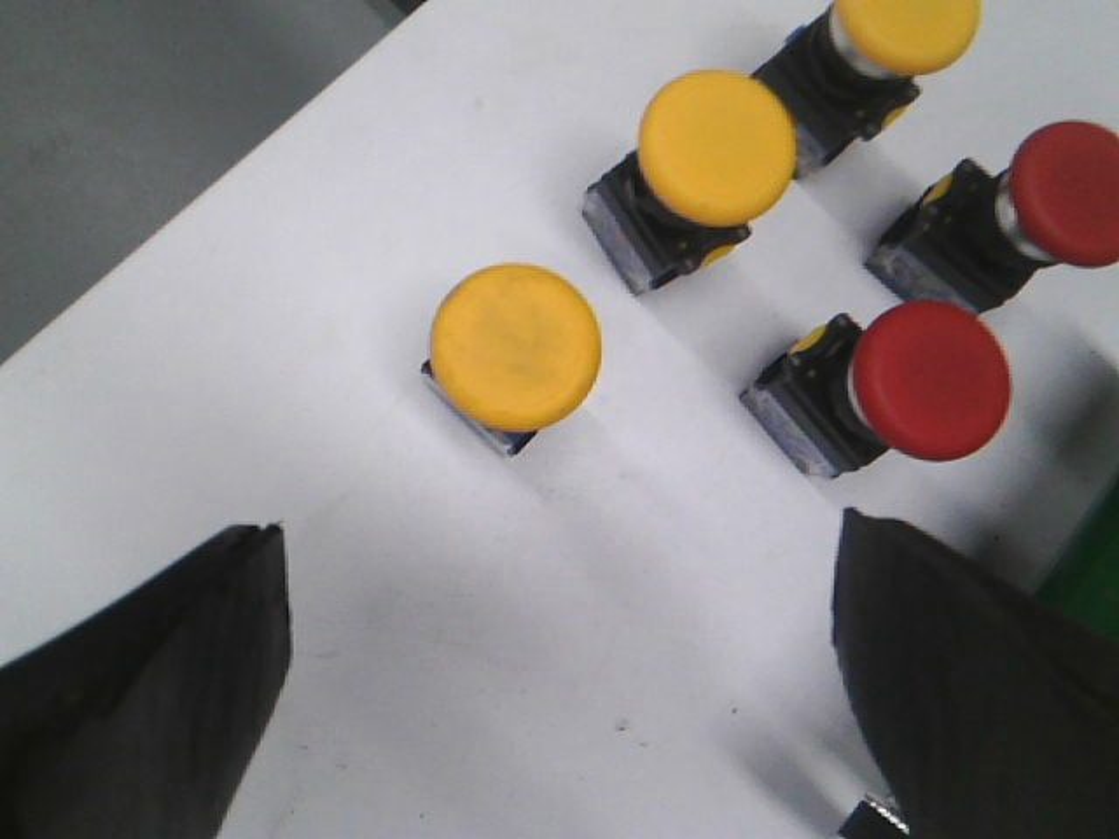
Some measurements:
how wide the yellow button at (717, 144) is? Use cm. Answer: The estimated width of the yellow button at (717, 144) is 3.7 cm.
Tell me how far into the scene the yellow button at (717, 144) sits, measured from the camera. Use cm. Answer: In camera coordinates, the yellow button at (717, 144) has a depth of 20.0 cm.
